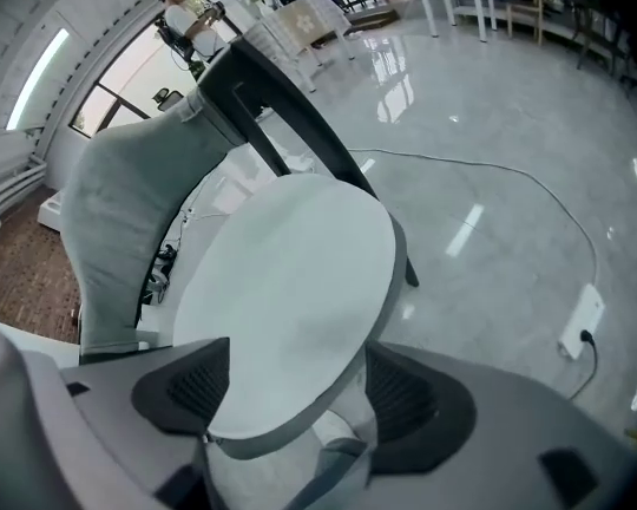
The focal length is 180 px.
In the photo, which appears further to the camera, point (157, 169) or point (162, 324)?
point (162, 324)

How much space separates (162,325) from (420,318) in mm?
1885

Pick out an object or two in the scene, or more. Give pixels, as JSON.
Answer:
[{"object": "cushion", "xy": [282, 287]}]

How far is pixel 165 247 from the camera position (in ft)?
4.48

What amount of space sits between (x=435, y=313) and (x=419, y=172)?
1.622 feet

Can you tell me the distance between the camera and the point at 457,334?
1.340ft

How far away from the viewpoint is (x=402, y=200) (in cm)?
60.3

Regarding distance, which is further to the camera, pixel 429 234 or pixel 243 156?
pixel 243 156

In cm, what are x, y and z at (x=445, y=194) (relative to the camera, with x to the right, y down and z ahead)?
(43.8, -20.7, 53.9)

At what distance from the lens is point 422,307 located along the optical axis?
1.555ft

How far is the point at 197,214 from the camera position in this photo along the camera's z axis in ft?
4.68

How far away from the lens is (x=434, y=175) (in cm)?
57.4

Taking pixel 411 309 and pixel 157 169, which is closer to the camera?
pixel 157 169

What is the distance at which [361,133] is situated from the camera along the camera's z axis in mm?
805

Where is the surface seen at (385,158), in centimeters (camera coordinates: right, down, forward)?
(28.8, -40.4, 69.1)

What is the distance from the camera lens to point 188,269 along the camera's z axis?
1193 millimetres

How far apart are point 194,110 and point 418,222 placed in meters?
0.63

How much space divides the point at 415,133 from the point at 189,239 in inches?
69.61
